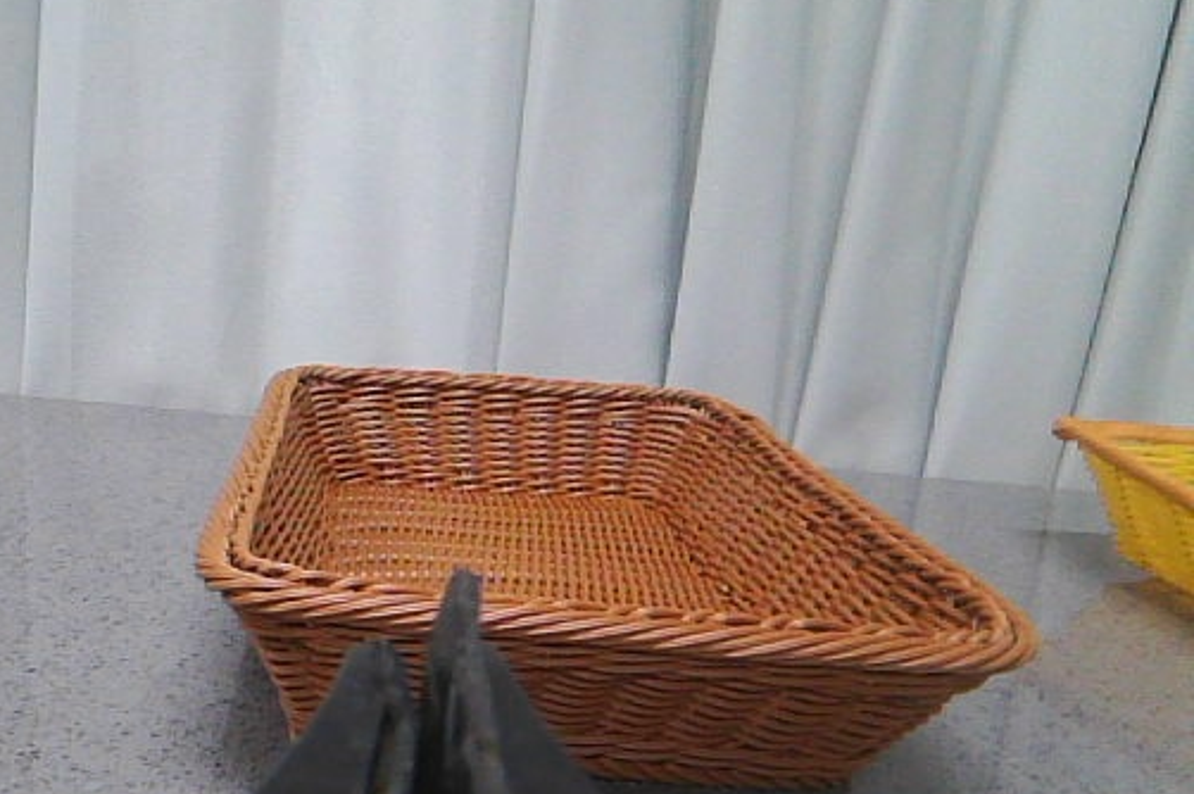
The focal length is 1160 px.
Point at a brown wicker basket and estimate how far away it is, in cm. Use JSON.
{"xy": [612, 564], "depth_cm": 51.9}
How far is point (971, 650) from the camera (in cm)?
31.5
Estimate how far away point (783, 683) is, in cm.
31.5
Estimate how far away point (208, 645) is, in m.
0.424
